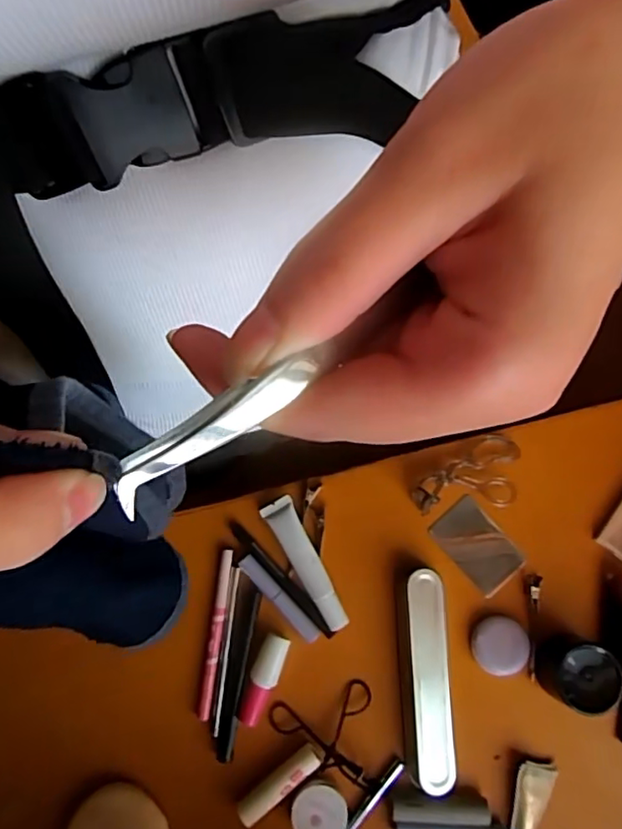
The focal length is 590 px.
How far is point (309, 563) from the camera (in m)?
0.49
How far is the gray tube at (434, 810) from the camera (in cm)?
47.0
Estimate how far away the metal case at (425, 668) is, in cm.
48.9
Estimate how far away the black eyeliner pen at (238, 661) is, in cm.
48.5
